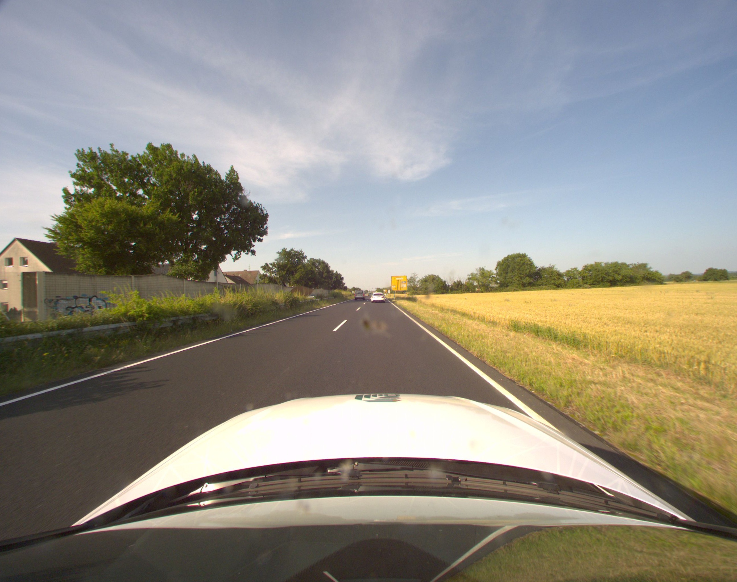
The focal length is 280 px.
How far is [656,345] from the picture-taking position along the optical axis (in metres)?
7.76

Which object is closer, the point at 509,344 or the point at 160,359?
the point at 160,359

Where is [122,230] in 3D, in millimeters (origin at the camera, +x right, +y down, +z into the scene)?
(-21248, -4930, 23366)

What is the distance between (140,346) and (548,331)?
46.5 feet

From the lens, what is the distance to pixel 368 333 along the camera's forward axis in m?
9.95

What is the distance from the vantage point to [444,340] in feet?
28.1

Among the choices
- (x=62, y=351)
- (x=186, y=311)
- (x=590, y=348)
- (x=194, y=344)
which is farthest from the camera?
(x=186, y=311)

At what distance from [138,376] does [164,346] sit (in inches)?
130

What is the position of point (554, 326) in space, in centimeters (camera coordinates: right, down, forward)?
(770, 156, 1172)

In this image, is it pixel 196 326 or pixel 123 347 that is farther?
pixel 196 326

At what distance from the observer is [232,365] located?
584 centimetres

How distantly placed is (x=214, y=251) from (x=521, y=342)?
37.2 m

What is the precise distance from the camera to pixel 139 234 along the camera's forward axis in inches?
1005

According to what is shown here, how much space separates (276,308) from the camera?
796 inches

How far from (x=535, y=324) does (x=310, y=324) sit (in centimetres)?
1051

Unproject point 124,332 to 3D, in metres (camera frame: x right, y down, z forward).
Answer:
(-7.20, 1.22, 7.96)

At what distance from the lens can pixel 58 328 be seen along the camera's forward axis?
6338 mm

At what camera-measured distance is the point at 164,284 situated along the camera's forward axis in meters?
25.9

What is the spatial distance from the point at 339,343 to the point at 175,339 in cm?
557

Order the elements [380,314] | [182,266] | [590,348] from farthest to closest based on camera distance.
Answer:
[182,266], [380,314], [590,348]

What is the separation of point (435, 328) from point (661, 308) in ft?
61.0

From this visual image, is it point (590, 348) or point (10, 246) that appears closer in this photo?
point (590, 348)

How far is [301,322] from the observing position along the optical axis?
1436 cm
